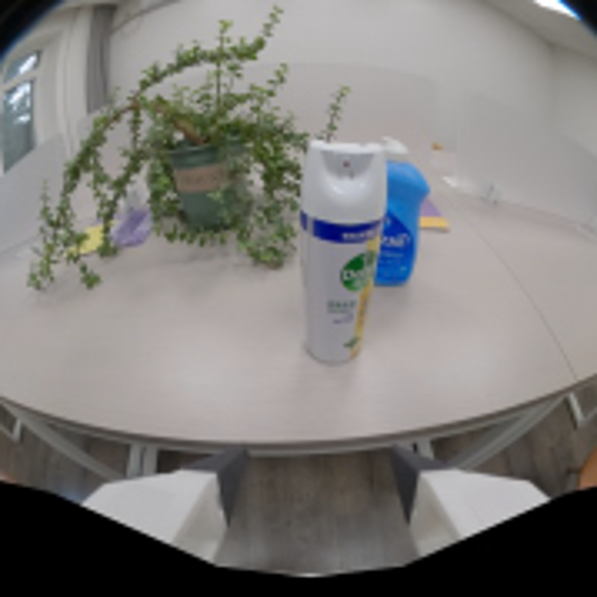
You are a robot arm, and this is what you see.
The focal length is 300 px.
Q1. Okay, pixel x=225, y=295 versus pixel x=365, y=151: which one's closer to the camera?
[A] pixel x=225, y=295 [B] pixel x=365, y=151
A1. [B]

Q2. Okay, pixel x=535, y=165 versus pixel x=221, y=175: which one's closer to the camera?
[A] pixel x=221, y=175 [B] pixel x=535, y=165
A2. [A]

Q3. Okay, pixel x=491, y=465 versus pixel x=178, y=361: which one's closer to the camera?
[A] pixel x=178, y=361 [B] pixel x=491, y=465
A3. [A]

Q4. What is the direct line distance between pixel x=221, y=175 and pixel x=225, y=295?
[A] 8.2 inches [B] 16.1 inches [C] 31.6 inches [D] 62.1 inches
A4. [A]

